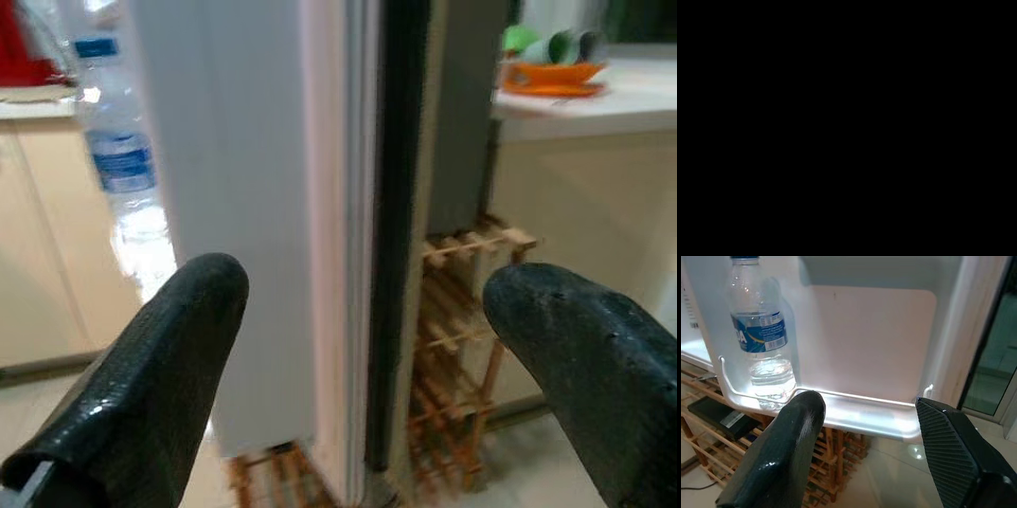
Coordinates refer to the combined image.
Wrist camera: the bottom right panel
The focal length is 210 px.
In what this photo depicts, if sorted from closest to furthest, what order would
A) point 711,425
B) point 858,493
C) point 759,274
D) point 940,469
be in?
point 940,469
point 759,274
point 711,425
point 858,493

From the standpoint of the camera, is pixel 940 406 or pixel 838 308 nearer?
pixel 940 406

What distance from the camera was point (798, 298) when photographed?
0.277 metres

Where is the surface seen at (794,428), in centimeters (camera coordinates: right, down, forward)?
(-1.7, 1.5, 6.7)

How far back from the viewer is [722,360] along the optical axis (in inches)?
12.41

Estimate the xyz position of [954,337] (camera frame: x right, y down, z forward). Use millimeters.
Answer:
(104, -44, 212)

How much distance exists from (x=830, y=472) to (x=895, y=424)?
1.961ft

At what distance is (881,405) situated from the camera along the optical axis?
305mm

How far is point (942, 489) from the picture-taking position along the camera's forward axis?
2.94 inches

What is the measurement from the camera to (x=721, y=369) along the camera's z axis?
12.55 inches

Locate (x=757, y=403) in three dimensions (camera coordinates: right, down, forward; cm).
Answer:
(-14.2, 3.3, 32.7)

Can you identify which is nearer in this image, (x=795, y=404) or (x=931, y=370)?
(x=795, y=404)

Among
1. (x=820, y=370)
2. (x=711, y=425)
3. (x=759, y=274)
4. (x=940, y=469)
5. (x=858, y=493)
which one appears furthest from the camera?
(x=858, y=493)

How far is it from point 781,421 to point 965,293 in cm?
19.9

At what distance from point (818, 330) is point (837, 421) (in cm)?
12.7

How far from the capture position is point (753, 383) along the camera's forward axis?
0.301m

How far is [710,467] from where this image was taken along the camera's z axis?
94.0cm

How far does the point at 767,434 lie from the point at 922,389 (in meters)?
0.246

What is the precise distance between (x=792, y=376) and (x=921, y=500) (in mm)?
797

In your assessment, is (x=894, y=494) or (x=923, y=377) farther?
(x=894, y=494)

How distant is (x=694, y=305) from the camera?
274 mm

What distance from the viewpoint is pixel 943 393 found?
0.820 ft

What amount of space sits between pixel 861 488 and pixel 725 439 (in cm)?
55.1
